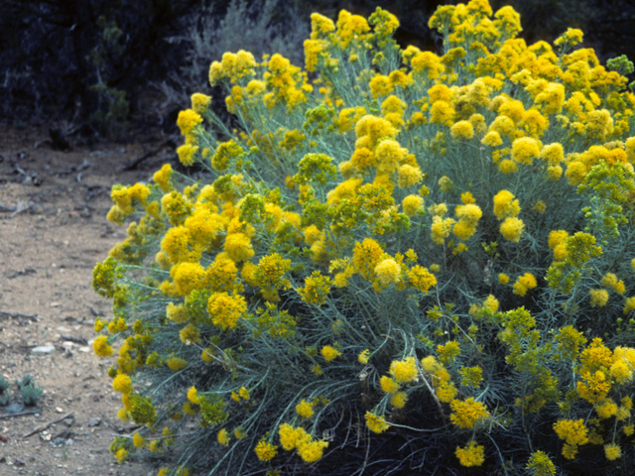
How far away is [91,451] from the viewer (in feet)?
9.87

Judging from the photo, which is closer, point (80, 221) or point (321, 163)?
point (321, 163)

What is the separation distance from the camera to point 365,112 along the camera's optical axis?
10.2 ft

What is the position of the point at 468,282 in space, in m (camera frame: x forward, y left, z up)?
(2.65, -0.71, -0.21)

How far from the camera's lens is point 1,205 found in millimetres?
6004

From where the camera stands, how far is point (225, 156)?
8.78 ft

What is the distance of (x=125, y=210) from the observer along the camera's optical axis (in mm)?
3047

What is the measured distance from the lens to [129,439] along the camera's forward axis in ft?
8.74

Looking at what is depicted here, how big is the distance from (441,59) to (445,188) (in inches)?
47.5

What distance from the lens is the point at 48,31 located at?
845cm

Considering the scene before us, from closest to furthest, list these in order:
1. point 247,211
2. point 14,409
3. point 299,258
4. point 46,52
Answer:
point 247,211 < point 299,258 < point 14,409 < point 46,52

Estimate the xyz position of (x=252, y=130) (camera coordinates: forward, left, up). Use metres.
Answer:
(4.17, 0.48, 0.80)

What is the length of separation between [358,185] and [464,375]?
0.85m

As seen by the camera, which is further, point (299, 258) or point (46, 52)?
point (46, 52)

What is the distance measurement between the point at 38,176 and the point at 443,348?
6.34 metres

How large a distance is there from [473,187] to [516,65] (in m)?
0.84

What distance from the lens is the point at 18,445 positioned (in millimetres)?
2936

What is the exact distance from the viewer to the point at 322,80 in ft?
12.8

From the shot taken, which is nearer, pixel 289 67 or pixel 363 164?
pixel 363 164

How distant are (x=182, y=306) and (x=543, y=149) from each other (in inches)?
67.0

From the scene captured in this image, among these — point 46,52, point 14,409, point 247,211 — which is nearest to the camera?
point 247,211

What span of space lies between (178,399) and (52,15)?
7607 mm

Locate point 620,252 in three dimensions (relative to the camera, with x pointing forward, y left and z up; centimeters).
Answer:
(221, -119, -6)
